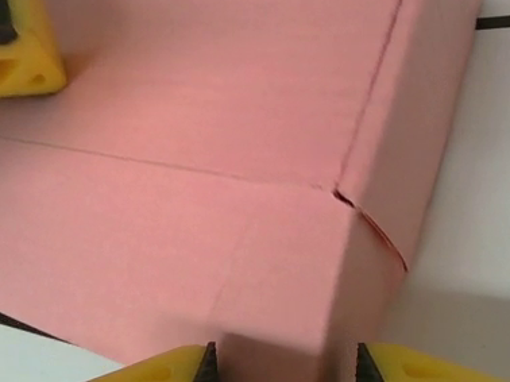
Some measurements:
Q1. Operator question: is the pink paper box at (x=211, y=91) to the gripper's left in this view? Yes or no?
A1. yes

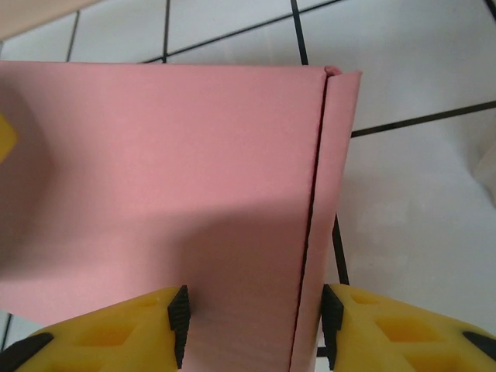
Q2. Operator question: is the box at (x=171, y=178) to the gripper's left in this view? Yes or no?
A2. yes

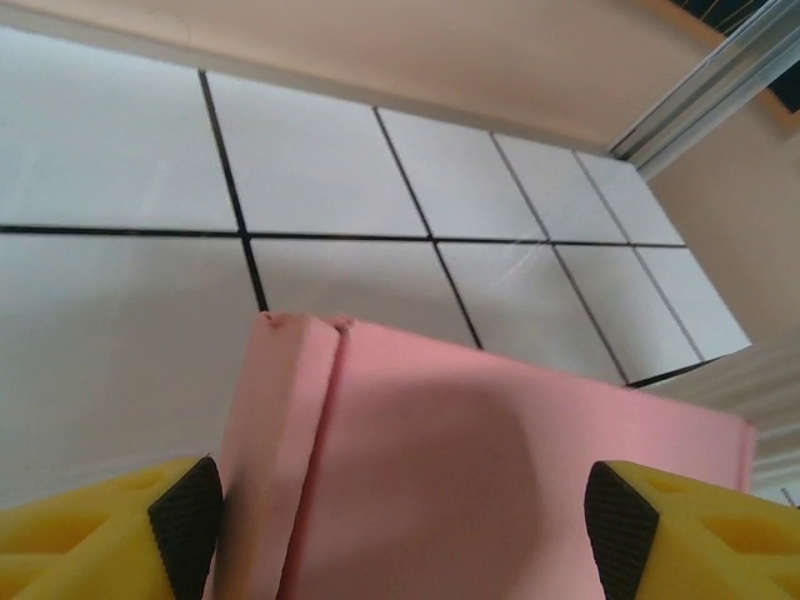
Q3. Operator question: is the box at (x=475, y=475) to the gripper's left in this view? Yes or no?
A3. no

